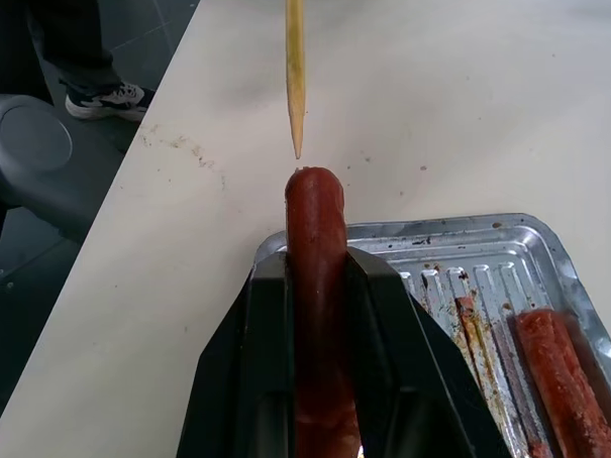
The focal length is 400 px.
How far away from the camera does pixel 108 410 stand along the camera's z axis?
14.0cm

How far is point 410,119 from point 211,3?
5.68 inches

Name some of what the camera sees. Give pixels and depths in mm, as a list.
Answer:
- reddish-brown sausage (318,251): 86 mm

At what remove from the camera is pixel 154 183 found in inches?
7.24

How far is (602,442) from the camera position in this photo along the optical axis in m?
0.141

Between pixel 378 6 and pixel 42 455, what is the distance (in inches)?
11.80

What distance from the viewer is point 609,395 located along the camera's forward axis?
0.161 m

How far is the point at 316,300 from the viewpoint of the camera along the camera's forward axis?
0.083 meters

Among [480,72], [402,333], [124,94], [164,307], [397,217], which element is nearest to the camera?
[402,333]

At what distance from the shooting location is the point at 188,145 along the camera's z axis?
197mm

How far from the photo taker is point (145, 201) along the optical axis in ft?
0.588

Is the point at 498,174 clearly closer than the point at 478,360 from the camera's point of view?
No

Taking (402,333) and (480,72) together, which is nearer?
(402,333)

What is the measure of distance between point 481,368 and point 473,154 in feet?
0.378

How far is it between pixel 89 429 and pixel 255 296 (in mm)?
109

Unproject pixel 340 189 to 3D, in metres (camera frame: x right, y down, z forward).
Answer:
(0.008, -0.010, 0.096)

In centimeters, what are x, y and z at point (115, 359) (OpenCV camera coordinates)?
(-7.2, 4.9, 14.8)

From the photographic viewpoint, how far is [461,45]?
258mm
